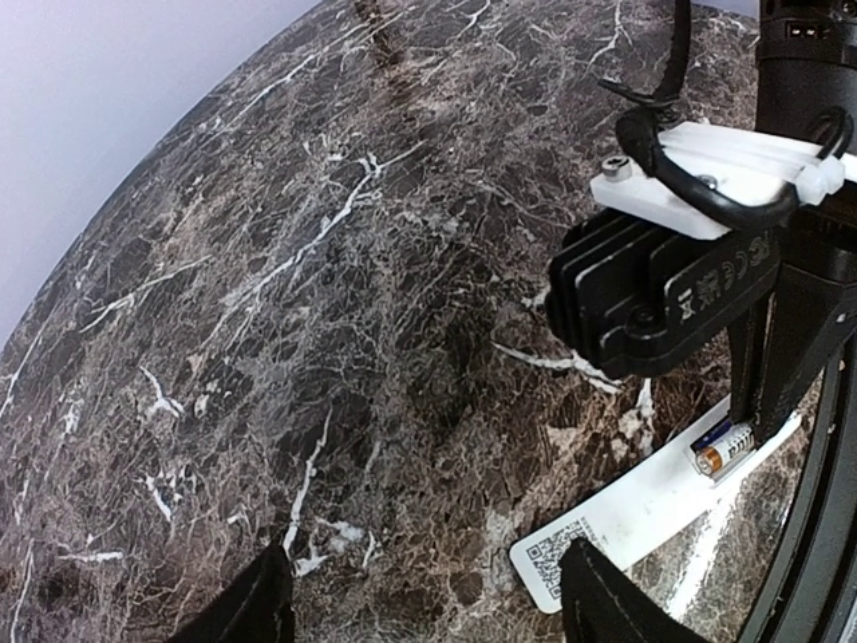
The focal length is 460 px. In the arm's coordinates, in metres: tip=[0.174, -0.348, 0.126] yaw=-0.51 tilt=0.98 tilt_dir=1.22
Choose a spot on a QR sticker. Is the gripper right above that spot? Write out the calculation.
QR sticker: pixel (545, 555)
Going straight down, the gripper lands at: (487, 567)
Error right in the image ≈ 0.027 m
Error up in the image ≈ 0.003 m
Image right, in the arm's axes = (cos(yaw), sin(yaw)) = (cos(-0.51), sin(-0.51)) = (0.873, -0.488)
Image up, in the arm's axes = (-sin(yaw), cos(yaw)) = (0.488, 0.873)
Move = error right × image right + error up × image up = 0.027 × (0.873, -0.488) + 0.003 × (0.488, 0.873) = (0.025, -0.011) m
Target = tip + move = (0.174, -0.348) + (0.025, -0.011) = (0.199, -0.359) m
Distance to move = √(0.025² + (-0.011)²) = 0.027 m
Lined up (within 0.02 m)? 0.027 ≥ 0.02, so no
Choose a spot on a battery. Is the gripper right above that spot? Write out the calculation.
Battery: pixel (737, 441)
Going straight down, the gripper lands at: (487, 567)
Error right in the image ≈ 0.108 m
Error up in the image ≈ 0.033 m
Image right, in the arm's axes = (cos(yaw), sin(yaw)) = (cos(-0.51), sin(-0.51)) = (0.873, -0.488)
Image up, in the arm's axes = (-sin(yaw), cos(yaw)) = (0.488, 0.873)
Move = error right × image right + error up × image up = 0.108 × (0.873, -0.488) + 0.033 × (0.488, 0.873) = (0.110, -0.024) m
Target = tip + move = (0.174, -0.348) + (0.110, -0.024) = (0.284, -0.372) m
Distance to move = √(0.110² + (-0.024)²) = 0.113 m
Lined up (within 0.02 m)? 0.113 ≥ 0.02, so no
